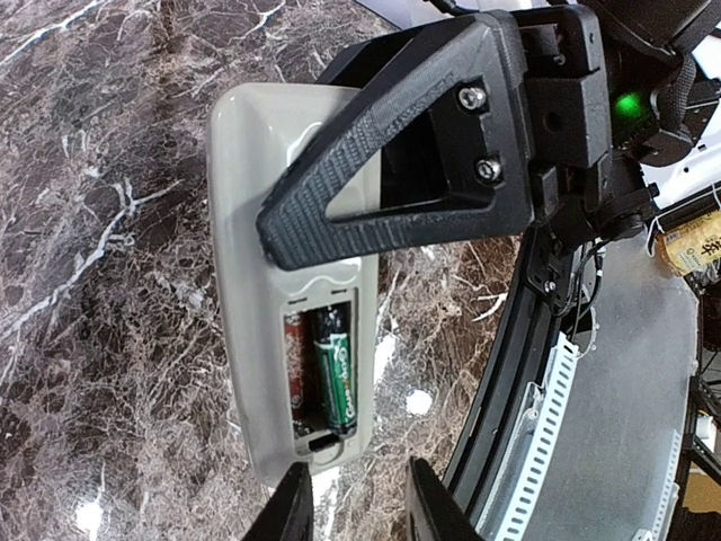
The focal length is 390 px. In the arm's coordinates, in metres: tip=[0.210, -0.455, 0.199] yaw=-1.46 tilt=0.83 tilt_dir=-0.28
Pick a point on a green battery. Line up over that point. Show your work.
Green battery: at (331, 327)
Going straight down, the gripper lands at: (322, 460)
Error right in the image ≈ -0.004 m
Error up in the image ≈ 0.043 m
Image right, in the arm's axes = (cos(yaw), sin(yaw)) = (cos(-1.46), sin(-1.46)) = (0.111, -0.994)
Image up, in the arm's axes = (-sin(yaw), cos(yaw)) = (0.994, 0.111)
Move = error right * image right + error up * image up = -0.004 * (0.111, -0.994) + 0.043 * (0.994, 0.111) = (0.042, 0.009) m
Target = tip + move = (0.210, -0.455) + (0.042, 0.009) = (0.252, -0.446) m
Distance to move = sqrt(0.042^2 + 0.009^2) = 0.043 m
Lined up to begin with (within 0.02 m)? 0.043 >= 0.02, so no
